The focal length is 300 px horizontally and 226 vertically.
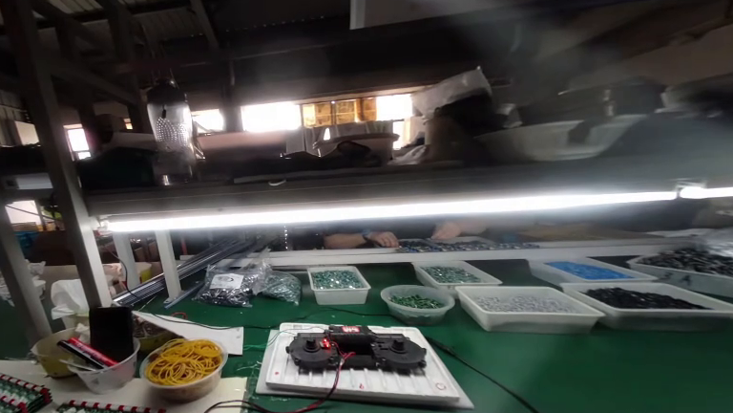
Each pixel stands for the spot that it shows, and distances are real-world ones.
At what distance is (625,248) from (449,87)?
0.889 metres

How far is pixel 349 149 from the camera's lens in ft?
1.742

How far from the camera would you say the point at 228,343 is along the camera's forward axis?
53.5cm

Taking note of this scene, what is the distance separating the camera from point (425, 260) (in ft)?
3.498

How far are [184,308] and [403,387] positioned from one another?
1.855 feet

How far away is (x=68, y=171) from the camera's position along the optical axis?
0.366m

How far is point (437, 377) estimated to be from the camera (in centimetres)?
51.5

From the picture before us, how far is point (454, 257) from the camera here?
108.8 centimetres

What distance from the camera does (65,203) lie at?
1.213 feet

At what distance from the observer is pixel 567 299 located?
2.701ft

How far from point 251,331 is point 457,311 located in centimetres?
46.8

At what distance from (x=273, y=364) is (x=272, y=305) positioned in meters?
0.290

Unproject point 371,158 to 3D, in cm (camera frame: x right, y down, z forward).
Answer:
(0.4, -10.4, 54.3)

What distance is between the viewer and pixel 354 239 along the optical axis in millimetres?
1317

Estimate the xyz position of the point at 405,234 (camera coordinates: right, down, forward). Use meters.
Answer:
(0.143, 0.152, 1.350)

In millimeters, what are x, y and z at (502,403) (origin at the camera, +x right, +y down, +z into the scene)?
(187, 378, 502)
